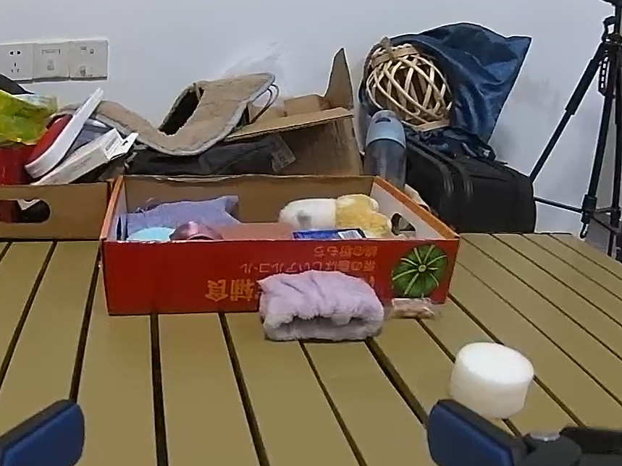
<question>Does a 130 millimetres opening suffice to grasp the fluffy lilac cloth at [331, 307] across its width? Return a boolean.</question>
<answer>true</answer>
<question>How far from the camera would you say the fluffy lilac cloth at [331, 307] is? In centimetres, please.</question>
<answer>roughly 42.9 centimetres</answer>
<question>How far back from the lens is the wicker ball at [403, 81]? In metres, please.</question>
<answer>roughly 1.083 metres</answer>
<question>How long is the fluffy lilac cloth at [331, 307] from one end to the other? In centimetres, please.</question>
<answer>roughly 10.3 centimetres</answer>
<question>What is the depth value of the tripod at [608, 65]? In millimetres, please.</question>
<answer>roughly 985 millimetres</answer>
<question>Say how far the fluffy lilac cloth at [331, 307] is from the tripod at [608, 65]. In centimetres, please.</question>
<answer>roughly 105.8 centimetres</answer>
